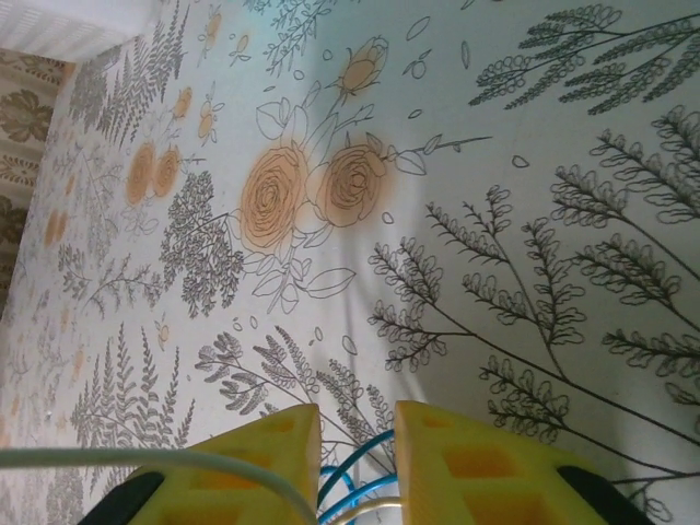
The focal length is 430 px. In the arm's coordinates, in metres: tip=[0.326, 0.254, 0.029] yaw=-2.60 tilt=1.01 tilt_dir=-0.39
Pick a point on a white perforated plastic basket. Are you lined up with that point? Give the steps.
White perforated plastic basket: at (61, 30)
Going straight down, the gripper lands at: (400, 421)
Error right in the picture ≈ -0.228 m
Error up in the picture ≈ 0.245 m
Picture right, in the arm's axes = (cos(yaw), sin(yaw)) = (cos(-2.60), sin(-2.60)) = (-0.857, -0.516)
Picture up, in the arm's axes = (-sin(yaw), cos(yaw)) = (0.516, -0.857)
Move = error right · picture right + error up · picture up = -0.228 · (-0.857, -0.516) + 0.245 · (0.516, -0.857) = (0.322, -0.092) m
New position = tip + move = (0.326, 0.254) + (0.322, -0.092) = (0.648, 0.162) m
Length of the move = √(0.322² + (-0.092)²) = 0.335 m
Lined up (within 0.02 m)? 0.335 ≥ 0.02, so no
